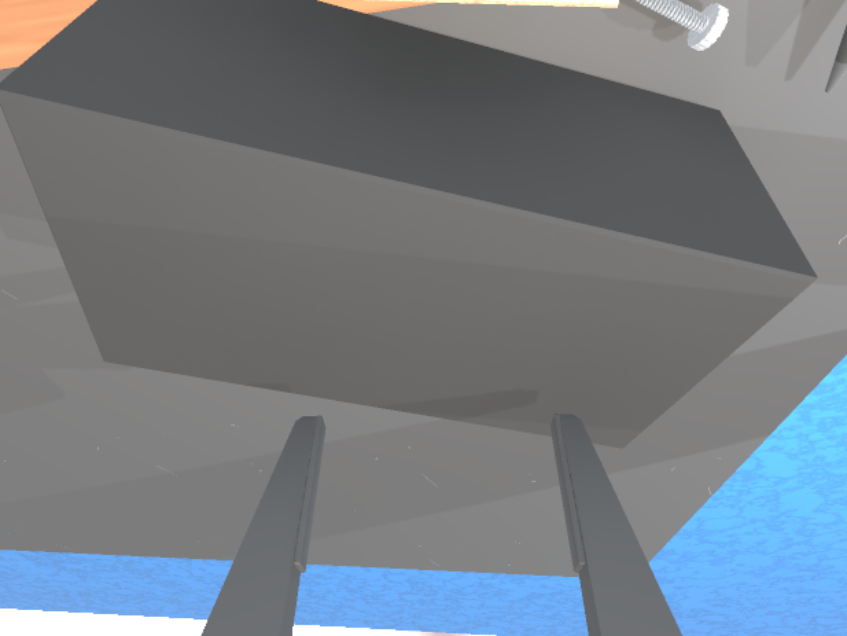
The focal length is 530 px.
Which is closest to the pincers, the box at (x=393, y=214) or the spot at (x=538, y=569)?
Answer: the box at (x=393, y=214)
Lateral shift needed to align the end effector with the spot at (x=284, y=361), in centimeters?
Answer: 3.8 cm to the left
The spot at (x=284, y=361) is how far from the camera, in centimeters?
Answer: 13.3 cm
